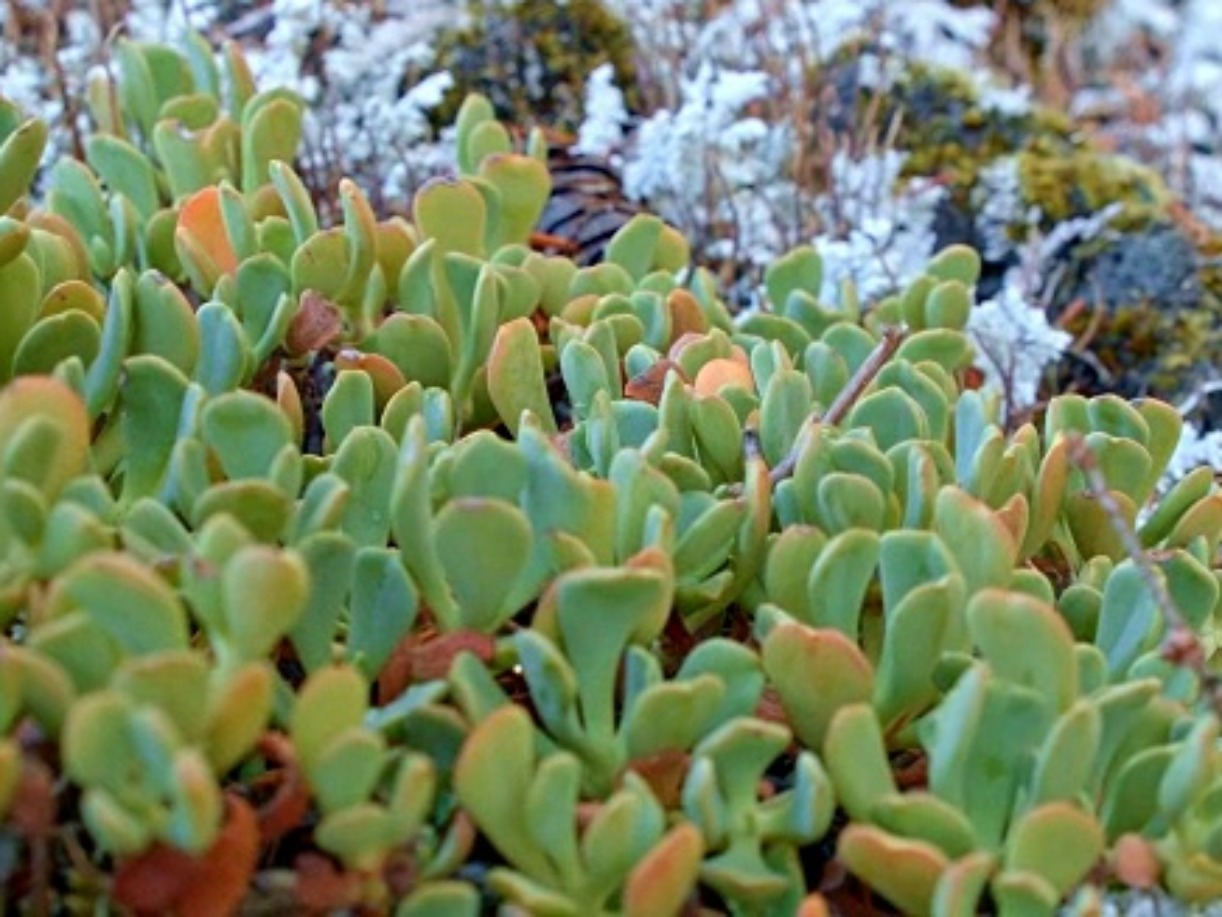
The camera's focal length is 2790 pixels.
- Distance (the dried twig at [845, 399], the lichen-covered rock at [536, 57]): 24 centimeters
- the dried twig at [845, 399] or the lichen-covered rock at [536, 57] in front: the dried twig
